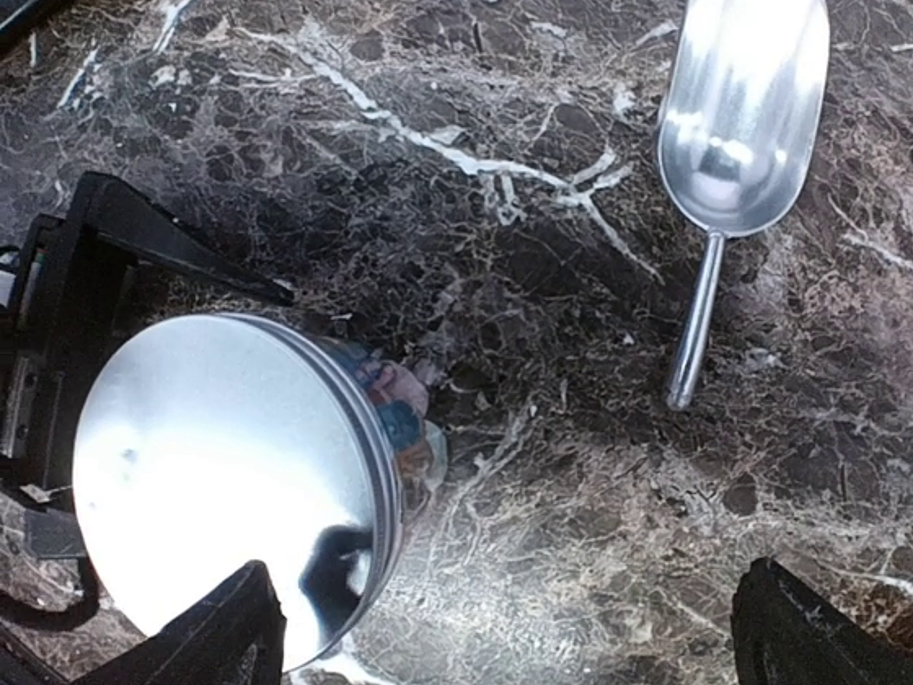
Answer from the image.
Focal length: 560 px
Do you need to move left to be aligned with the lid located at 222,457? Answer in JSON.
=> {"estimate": true}
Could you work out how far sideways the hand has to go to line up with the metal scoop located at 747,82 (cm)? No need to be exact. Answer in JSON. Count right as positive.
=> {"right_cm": 8}
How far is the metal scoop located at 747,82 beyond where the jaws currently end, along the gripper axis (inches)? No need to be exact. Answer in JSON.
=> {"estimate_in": 5}
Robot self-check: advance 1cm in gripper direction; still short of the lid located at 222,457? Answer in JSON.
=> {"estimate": true}
